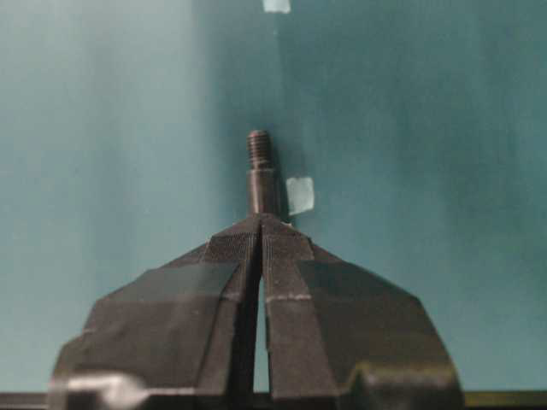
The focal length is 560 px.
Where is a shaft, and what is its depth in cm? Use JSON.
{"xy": [262, 190], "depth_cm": 25.1}
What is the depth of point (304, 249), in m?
0.12
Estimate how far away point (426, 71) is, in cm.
25.6
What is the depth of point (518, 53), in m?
0.25
